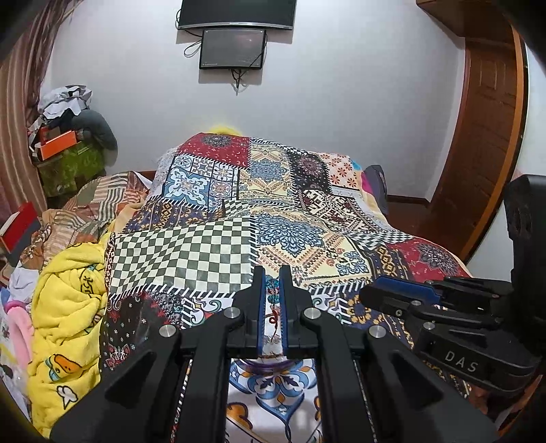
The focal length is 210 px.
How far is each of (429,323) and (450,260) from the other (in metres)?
0.372

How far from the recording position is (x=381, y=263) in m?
0.304

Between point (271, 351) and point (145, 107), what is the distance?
1586mm

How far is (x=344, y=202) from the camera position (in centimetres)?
66.3

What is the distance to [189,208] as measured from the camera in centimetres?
48.4

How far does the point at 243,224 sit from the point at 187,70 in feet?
4.293

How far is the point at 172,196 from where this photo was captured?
473mm

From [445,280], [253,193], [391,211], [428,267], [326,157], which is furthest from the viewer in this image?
[391,211]

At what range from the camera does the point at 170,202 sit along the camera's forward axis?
468mm

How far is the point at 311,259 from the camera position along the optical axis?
295 millimetres

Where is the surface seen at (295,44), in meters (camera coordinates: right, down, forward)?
(0.141, -1.146, 1.010)

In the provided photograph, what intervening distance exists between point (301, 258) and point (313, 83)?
1.345m

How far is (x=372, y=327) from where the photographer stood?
2.60 inches

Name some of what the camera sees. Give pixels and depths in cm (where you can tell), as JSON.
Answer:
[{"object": "dark screen", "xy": [234, 48], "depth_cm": 93.6}, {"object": "crumpled yellow blanket", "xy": [68, 307]}]

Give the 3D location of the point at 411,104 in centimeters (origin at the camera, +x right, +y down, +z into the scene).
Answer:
(115.3, -97.1, 127.5)

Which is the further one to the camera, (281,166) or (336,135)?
(336,135)

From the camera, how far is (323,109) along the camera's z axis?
1.304m

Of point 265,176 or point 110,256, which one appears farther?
point 265,176
